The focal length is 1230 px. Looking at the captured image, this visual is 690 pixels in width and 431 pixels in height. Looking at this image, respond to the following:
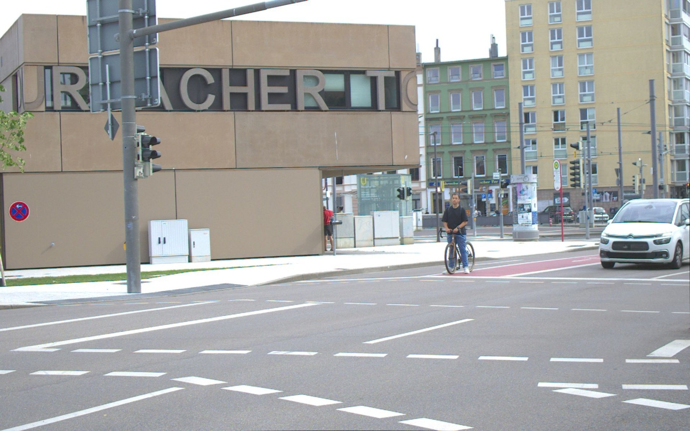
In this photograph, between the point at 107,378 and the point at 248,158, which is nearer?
the point at 107,378

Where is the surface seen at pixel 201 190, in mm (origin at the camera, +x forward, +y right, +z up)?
(38227, -4379, 631)

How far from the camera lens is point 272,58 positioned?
128ft

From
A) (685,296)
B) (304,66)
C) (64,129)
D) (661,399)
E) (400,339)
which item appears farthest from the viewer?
(304,66)

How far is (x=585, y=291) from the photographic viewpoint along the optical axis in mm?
21234

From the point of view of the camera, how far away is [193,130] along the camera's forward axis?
38152mm

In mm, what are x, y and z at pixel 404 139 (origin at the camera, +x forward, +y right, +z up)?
(40844, 2061, 2366)

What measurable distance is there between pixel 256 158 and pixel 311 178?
1953mm

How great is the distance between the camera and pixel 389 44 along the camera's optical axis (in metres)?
40.7

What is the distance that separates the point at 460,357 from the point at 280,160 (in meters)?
27.3

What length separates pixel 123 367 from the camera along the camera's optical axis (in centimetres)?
1155

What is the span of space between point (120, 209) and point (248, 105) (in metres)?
5.32

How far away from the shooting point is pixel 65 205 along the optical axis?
3657 centimetres

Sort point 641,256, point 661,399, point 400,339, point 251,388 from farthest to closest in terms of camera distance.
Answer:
1. point 641,256
2. point 400,339
3. point 251,388
4. point 661,399

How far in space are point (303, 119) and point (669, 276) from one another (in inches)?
669

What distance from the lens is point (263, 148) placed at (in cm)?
3902

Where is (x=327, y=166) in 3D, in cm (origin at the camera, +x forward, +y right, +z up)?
(3981, -50, 143)

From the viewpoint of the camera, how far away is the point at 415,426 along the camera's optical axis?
838 centimetres

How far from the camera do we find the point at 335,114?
39941 millimetres

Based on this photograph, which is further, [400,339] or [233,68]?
[233,68]

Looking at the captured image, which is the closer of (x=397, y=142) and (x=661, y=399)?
(x=661, y=399)

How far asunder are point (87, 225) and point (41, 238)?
1406 mm

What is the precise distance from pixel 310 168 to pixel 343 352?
2720 centimetres
